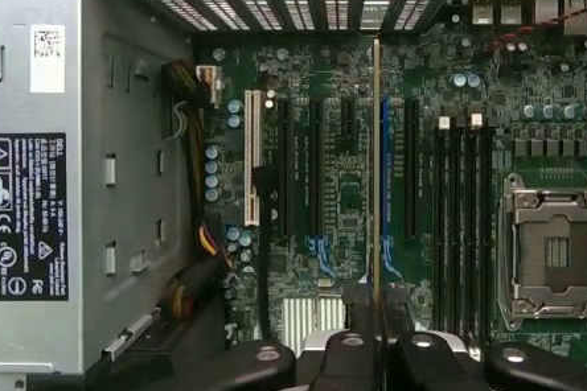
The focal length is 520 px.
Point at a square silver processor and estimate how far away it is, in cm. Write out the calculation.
Pixel: (559, 251)
Endpoints: (557, 190), (557, 317)
Size in pixels = 317 - 190 = 127 px
Physical size ≈ 8.2 cm
Distance = focal length · physical size / size in pixels = 520 · 8.2 / 127 = 33.6 cm
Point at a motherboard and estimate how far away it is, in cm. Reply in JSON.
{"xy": [495, 168], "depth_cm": 33.9}
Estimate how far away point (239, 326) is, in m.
0.34
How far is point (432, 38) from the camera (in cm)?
34.0
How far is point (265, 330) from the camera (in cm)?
33.7
